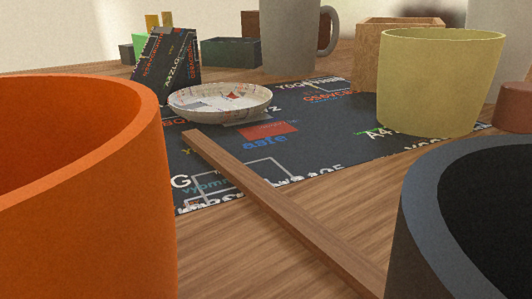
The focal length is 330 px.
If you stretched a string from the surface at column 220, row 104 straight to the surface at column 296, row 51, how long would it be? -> ~16.2cm
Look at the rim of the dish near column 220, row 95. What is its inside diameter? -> ~9.6cm
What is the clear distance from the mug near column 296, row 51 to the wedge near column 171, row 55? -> ~12.2cm
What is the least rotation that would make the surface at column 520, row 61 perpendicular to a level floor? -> ~6 deg
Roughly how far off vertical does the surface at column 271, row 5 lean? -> ~1 deg
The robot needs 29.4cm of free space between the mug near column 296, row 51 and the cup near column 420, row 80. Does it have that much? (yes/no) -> no
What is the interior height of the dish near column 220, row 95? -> ~1.2cm
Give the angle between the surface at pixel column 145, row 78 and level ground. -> ~54 deg
